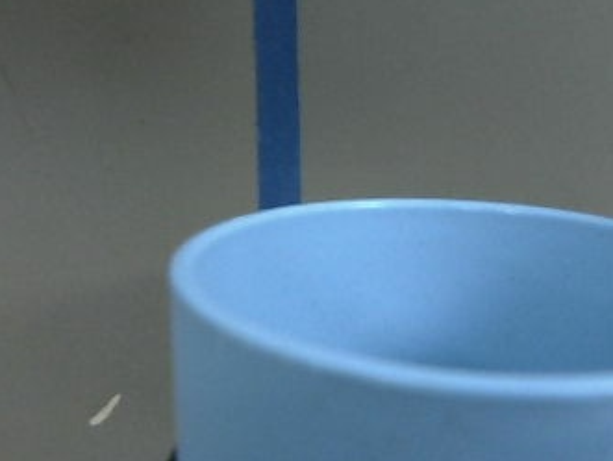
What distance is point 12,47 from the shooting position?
0.656 ft

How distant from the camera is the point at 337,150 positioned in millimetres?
199

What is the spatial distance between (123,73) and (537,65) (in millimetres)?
96

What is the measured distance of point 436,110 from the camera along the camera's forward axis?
7.77 inches

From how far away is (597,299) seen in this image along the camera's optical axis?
0.487ft

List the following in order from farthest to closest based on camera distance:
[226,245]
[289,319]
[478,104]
[478,104], [226,245], [289,319]

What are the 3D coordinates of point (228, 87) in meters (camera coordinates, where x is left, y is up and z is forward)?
(0.018, 0.033, 0.199)

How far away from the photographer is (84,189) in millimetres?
202

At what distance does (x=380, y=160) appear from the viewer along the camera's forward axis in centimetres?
19.9

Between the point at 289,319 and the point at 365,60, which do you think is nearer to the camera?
the point at 289,319

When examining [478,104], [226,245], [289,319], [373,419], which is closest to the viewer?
[373,419]

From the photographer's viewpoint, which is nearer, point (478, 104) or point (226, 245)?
point (226, 245)

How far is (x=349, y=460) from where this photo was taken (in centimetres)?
9.0

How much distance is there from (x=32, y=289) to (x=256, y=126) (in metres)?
0.064

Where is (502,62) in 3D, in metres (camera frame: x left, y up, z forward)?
(-0.046, 0.039, 0.196)

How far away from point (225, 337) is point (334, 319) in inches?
1.82

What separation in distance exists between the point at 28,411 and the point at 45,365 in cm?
1.1

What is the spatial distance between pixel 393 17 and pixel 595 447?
0.403 ft

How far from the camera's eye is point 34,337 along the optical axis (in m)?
0.206

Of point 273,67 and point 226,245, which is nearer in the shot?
point 226,245

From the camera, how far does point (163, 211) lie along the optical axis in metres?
0.202

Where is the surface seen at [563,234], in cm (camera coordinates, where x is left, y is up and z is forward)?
(-4.6, -0.1, 15.1)

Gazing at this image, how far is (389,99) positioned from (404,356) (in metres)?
0.077
